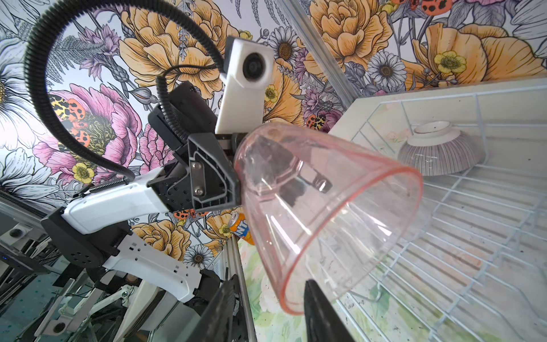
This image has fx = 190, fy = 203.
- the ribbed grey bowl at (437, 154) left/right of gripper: right
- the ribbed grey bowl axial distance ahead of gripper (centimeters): 22.3
